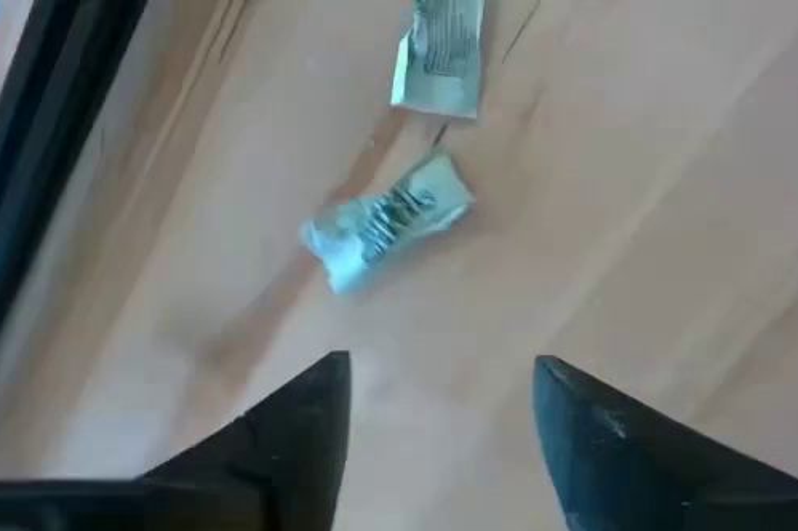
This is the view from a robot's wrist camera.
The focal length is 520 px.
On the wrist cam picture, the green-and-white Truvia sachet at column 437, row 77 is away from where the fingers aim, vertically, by 6.4 cm up.
